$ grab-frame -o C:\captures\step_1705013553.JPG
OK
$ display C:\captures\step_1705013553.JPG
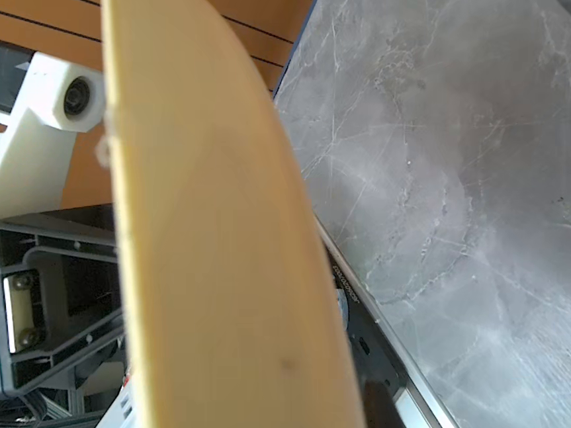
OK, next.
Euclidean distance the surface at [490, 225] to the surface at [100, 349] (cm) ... 25
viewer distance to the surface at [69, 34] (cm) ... 51
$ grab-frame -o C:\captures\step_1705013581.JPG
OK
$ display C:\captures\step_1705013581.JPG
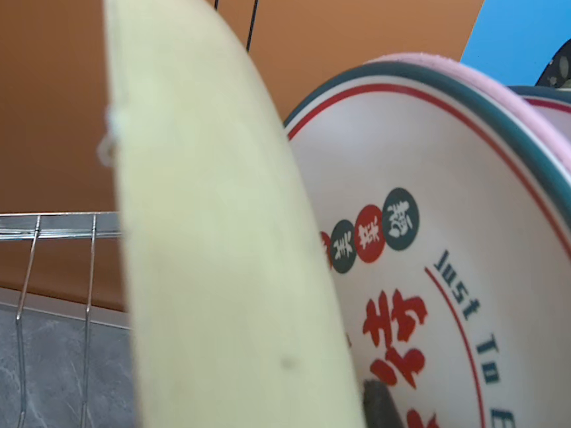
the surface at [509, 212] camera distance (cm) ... 9
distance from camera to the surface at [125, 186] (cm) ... 6
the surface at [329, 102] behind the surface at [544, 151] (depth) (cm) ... 8
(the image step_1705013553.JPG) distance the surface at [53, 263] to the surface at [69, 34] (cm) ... 40
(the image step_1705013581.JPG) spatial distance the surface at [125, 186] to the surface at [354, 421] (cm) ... 5
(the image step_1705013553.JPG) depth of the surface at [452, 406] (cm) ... 33
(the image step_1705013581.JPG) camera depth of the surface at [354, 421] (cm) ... 7
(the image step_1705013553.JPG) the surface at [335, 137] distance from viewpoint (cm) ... 46
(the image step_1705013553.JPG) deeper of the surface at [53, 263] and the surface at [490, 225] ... surface at [490, 225]
